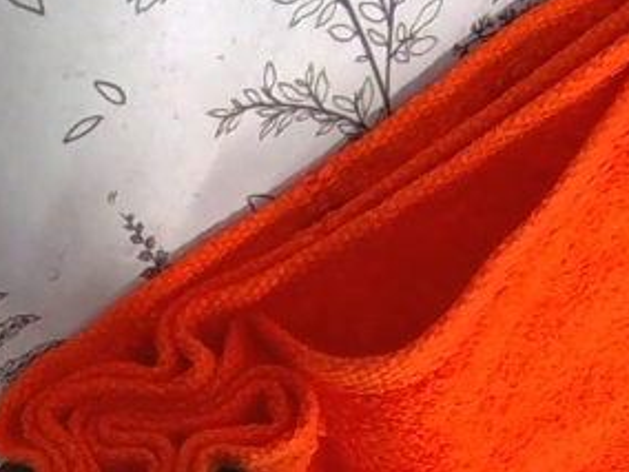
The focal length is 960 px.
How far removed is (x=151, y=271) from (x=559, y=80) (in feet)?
0.205

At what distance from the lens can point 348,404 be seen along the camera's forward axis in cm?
14.2

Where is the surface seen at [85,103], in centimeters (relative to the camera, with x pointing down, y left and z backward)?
(-1.6, 2.7, -11.1)

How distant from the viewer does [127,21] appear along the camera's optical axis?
0.358 ft

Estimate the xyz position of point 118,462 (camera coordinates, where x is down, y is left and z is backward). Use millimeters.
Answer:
(30, 26, -125)

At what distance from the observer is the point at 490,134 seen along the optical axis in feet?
0.464

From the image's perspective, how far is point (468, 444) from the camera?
0.163 metres

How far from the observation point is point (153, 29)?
0.112m

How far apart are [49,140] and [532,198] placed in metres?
0.071

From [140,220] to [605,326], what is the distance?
89 millimetres

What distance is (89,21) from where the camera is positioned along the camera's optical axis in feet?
0.348

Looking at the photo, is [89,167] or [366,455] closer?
[89,167]

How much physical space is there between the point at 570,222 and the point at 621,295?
0.027 metres

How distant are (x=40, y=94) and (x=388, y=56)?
0.050 meters

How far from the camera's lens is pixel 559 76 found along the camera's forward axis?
0.144 meters

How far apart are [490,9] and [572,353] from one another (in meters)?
0.063

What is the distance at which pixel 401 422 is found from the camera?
0.148m

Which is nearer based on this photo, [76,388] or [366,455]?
[76,388]

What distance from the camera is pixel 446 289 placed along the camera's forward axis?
0.145 meters

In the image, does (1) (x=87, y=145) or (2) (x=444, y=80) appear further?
(2) (x=444, y=80)

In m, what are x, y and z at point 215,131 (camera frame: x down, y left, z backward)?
(-0.013, 0.013, -0.125)
